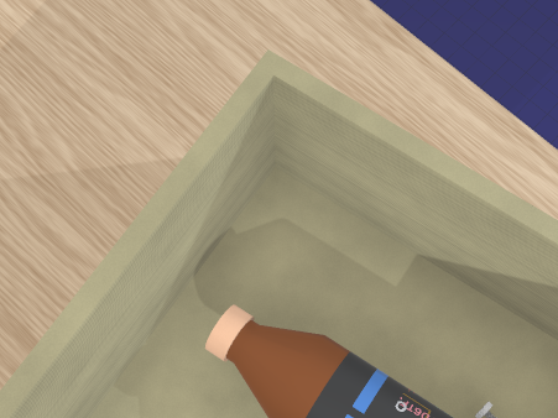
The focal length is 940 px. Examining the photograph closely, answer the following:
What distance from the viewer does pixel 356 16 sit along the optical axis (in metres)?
0.651

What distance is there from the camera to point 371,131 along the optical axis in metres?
0.485

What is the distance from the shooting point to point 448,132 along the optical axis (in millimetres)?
618

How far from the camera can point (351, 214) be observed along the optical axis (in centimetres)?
59.3

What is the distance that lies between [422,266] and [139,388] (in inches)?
7.33

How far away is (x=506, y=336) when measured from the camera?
22.19 inches

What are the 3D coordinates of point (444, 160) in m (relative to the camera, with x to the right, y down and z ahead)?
(0.085, -0.025, 0.479)

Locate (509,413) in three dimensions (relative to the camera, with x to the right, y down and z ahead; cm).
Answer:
(13.5, 12.0, 54.6)

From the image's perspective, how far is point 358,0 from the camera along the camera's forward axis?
2.153ft

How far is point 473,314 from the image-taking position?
1.866 ft

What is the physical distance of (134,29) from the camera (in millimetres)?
647

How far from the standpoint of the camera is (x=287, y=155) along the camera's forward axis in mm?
577

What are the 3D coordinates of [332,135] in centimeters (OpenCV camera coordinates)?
(2.9, -4.0, 51.5)
